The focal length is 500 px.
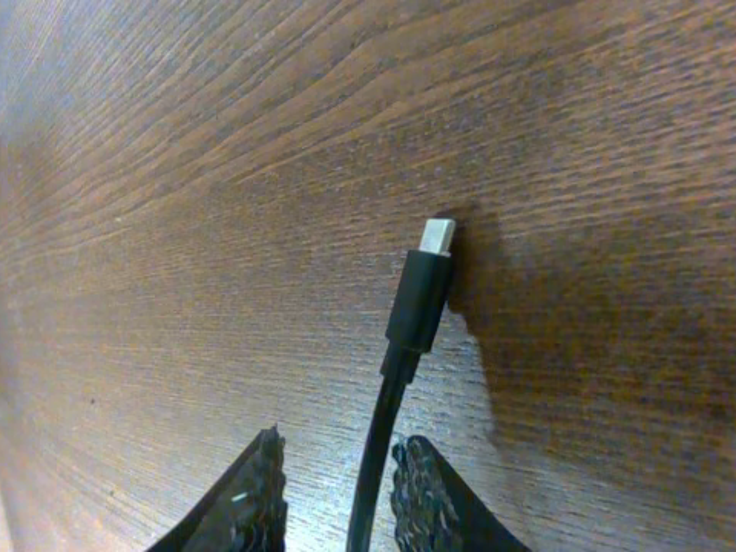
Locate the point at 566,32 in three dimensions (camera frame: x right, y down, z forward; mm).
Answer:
(31, -39, 80)

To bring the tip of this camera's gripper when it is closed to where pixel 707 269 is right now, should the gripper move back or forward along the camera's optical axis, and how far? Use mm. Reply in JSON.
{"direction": "back", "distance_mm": 23}

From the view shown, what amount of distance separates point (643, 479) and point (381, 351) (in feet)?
0.187

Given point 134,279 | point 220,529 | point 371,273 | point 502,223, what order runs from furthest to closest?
1. point 134,279
2. point 371,273
3. point 502,223
4. point 220,529

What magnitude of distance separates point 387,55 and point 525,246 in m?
0.049

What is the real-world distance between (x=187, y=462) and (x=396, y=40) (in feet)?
0.600

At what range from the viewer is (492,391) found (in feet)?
0.325

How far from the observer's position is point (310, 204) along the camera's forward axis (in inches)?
5.03

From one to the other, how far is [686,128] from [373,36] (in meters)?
0.063

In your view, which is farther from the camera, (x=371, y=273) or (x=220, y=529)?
(x=371, y=273)

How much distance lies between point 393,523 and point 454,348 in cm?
5.2

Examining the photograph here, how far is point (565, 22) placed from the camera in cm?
7.9

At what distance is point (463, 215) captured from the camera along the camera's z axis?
0.097 meters

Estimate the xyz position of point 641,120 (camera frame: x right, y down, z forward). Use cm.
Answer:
(4.0, -2.3, 7.4)

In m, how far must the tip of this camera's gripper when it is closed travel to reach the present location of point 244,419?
0.083

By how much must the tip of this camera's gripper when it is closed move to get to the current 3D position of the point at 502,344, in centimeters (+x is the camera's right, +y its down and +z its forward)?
(3.0, -2.2, 0.1)

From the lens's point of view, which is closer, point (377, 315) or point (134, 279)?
point (377, 315)

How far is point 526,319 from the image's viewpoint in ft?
0.301

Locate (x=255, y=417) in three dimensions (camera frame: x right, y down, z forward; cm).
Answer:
(-3.7, 4.7, 16.3)

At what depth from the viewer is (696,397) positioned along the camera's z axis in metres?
0.075

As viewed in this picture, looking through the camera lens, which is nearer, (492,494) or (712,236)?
(712,236)

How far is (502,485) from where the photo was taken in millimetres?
101

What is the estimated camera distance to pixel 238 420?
0.559ft

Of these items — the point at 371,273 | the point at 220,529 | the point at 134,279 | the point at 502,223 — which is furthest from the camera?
the point at 134,279

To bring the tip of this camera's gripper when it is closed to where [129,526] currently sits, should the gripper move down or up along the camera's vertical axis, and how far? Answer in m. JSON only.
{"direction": "down", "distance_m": 0.108}

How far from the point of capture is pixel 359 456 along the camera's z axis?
0.424 feet

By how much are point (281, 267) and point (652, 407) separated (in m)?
0.095
